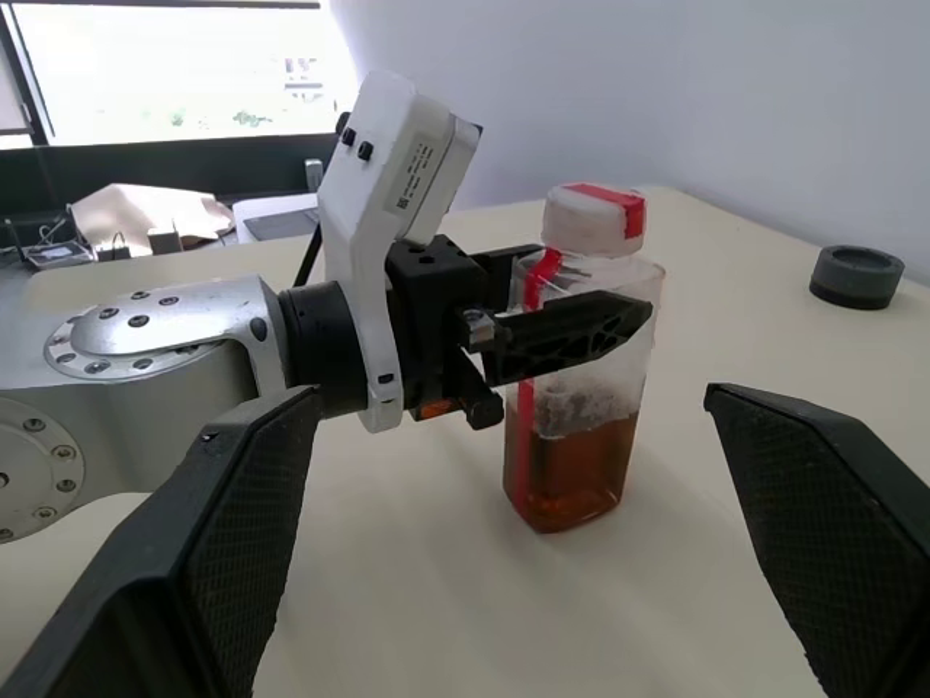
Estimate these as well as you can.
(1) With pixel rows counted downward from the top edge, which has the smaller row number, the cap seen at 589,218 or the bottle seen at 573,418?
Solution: the cap
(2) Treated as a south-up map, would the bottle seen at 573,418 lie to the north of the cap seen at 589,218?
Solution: yes
